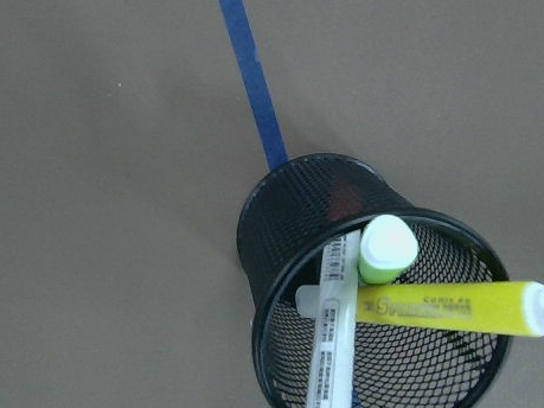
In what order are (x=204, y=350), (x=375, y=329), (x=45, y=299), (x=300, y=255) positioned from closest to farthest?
1. (x=300, y=255)
2. (x=375, y=329)
3. (x=45, y=299)
4. (x=204, y=350)

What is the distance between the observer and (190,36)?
237 mm

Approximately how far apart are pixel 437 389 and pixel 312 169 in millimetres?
101

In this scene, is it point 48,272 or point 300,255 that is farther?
point 48,272

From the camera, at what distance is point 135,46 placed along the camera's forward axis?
23.5cm

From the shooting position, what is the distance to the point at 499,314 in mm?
165

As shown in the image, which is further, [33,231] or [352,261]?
[33,231]

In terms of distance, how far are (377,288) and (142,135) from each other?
127mm

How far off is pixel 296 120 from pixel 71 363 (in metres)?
0.166

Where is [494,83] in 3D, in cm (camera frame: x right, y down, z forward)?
(10.7, -5.8, 26.4)

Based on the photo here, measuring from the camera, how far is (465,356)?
0.209m

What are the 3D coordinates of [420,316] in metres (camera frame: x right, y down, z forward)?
(0.047, 0.035, 0.176)

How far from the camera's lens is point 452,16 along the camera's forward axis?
0.251 metres

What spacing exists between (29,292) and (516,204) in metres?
0.247

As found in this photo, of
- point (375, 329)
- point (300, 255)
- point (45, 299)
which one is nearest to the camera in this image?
point (300, 255)

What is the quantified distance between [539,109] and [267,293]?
18.0cm

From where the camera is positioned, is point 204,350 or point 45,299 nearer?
point 45,299

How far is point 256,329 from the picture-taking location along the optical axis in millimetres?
180

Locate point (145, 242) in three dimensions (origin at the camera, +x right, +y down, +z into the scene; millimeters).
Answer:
(-61, 19, 264)

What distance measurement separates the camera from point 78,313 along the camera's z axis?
270 mm

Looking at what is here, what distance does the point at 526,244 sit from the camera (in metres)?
0.294

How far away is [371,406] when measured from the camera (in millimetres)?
225
